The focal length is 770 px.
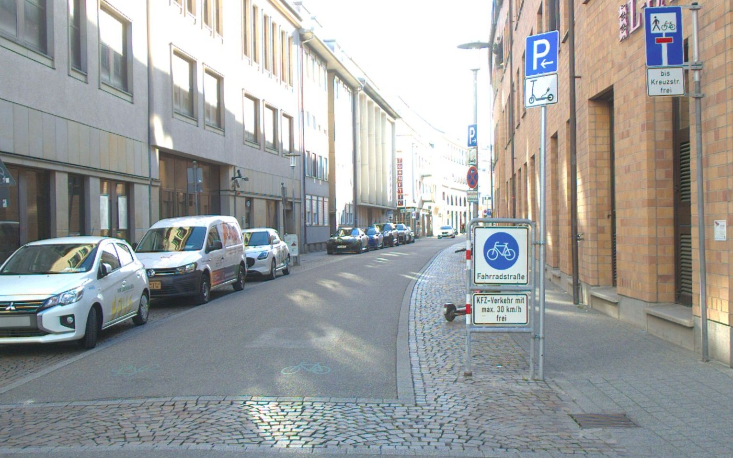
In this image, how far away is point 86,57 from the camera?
1871 cm

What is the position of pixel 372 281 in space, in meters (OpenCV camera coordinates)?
(0.17, 1.33, 20.64)

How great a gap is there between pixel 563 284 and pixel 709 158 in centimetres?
929

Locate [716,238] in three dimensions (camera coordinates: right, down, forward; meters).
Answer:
(3.88, 0.10, 8.62)

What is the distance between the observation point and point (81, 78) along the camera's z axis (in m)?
18.3

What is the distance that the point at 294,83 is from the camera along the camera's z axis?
4161 cm

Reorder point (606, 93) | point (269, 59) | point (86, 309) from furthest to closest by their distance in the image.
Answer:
point (269, 59), point (606, 93), point (86, 309)

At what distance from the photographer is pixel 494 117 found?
4921 cm

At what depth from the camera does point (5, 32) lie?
15094 millimetres

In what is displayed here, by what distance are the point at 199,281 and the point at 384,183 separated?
58523 millimetres

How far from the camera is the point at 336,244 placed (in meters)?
42.7

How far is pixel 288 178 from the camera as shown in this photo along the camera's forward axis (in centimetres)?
3997

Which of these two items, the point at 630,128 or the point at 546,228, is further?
the point at 546,228

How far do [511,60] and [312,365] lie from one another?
91.1 ft

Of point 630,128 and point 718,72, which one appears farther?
point 630,128

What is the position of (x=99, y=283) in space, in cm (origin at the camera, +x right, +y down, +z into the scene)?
(-381, 74, 1099)

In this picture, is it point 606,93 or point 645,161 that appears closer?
point 645,161

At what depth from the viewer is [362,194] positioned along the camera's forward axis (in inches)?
2486

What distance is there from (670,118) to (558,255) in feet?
30.2

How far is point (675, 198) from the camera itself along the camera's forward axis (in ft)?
35.0

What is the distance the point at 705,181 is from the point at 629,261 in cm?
329

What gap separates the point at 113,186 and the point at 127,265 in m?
9.06

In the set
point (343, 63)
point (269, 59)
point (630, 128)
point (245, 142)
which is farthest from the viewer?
point (343, 63)
